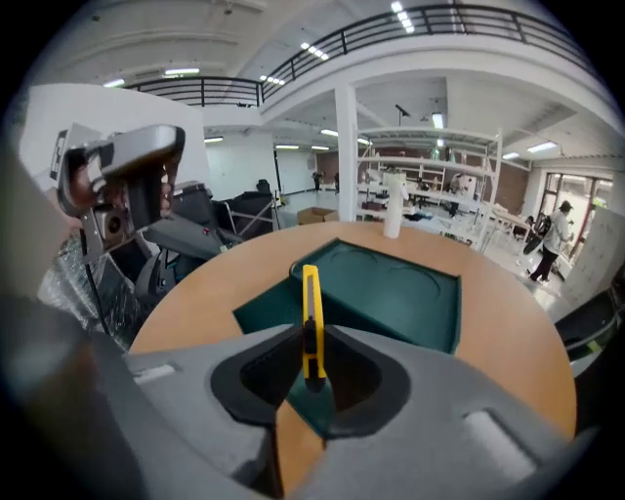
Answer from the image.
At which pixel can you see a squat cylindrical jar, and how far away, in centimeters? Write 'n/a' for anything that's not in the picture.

n/a

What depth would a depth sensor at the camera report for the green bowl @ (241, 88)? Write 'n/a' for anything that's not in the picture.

n/a

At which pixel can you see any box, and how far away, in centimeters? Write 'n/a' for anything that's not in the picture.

(396, 286), 19cm

